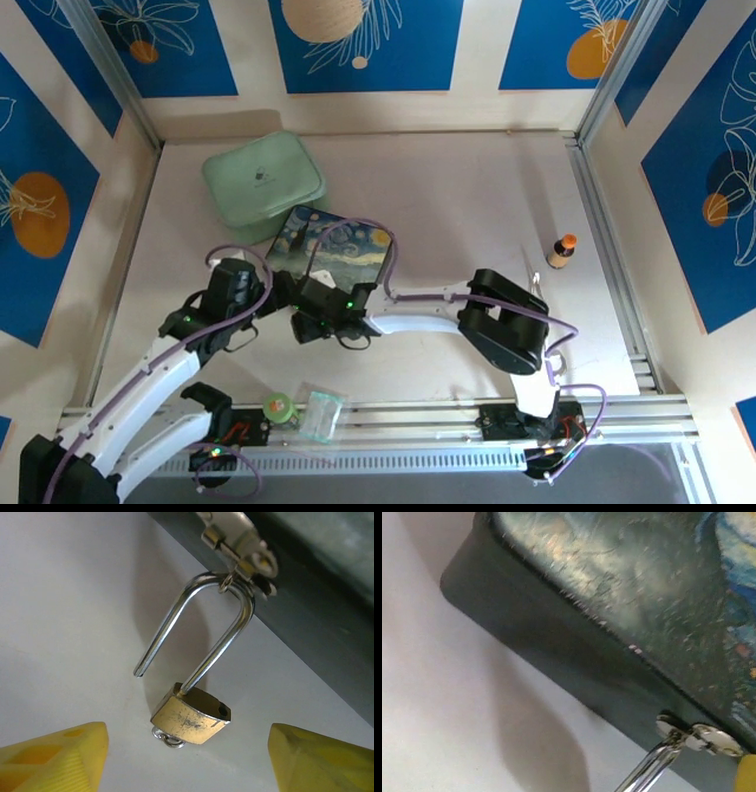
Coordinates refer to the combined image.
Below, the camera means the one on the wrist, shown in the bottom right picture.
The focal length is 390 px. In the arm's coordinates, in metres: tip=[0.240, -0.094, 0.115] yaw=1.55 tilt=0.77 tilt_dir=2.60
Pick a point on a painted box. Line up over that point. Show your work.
Painted box: pixel (679, 534)
Going straight down, the gripper lands at: (444, 745)
Error right in the picture ~ 0.066 m
Error up in the picture ~ 0.080 m
Picture right, in the arm's axes = (cos(yaw), sin(yaw)) = (cos(1.55), sin(1.55)) = (0.021, 1.000)
Picture up, in the arm's axes = (-sin(yaw), cos(yaw)) = (-1.000, 0.021)
Move = error right * picture right + error up * picture up = 0.066 * (0.021, 1.000) + 0.080 * (-1.000, 0.021) = (-0.079, 0.068) m
Goal = tip + move = (0.240, -0.094) + (-0.079, 0.068) = (0.161, -0.026) m
Length of the move = sqrt((-0.079)**2 + 0.068**2) = 0.104 m
Lined up to begin with (within 0.02 m)? 0.104 >= 0.02, so no
